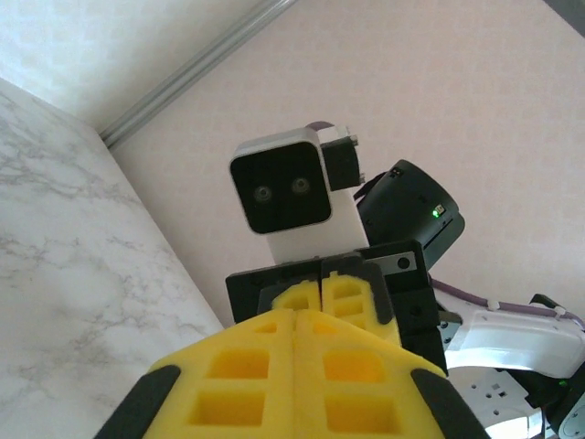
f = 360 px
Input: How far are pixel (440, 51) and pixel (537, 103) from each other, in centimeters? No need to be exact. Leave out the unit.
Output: 22
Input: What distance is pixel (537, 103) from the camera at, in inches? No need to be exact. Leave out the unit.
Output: 28
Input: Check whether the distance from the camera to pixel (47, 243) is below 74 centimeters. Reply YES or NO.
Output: YES.
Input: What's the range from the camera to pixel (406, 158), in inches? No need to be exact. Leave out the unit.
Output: 30
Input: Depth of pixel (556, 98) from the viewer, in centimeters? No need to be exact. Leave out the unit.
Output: 72
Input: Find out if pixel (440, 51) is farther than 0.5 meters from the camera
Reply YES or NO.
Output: YES.
